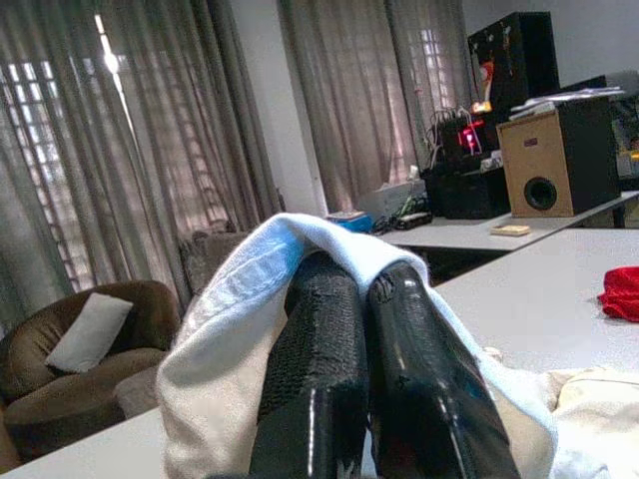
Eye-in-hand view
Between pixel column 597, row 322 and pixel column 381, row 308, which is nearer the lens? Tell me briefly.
That's pixel column 381, row 308.
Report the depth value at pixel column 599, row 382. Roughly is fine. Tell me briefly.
42 centimeters.
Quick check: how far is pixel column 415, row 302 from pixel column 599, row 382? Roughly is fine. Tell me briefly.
About 47 centimeters.
